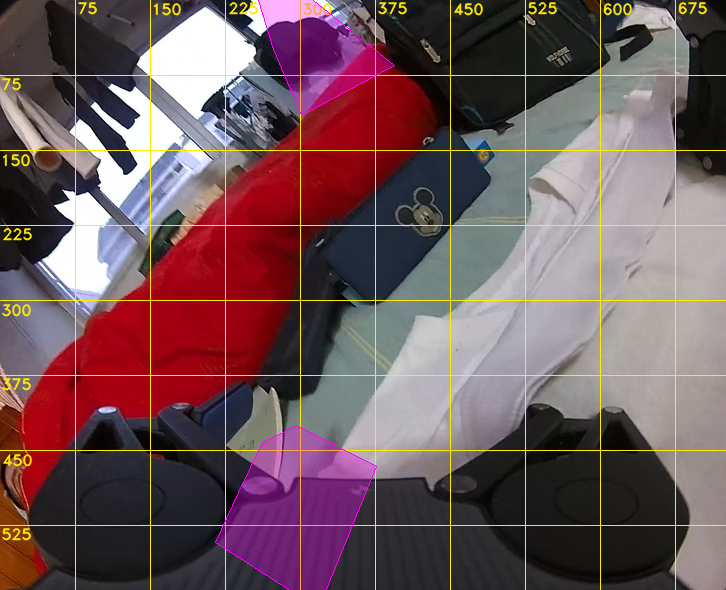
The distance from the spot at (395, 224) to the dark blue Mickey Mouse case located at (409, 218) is 1.5 centimetres.
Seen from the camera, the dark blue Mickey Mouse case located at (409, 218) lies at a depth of 32.0 centimetres.
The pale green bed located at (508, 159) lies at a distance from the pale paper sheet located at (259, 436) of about 40.4 centimetres.
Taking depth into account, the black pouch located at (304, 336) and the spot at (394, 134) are 35.0 centimetres apart.
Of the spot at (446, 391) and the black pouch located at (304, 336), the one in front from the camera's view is the spot at (446, 391).
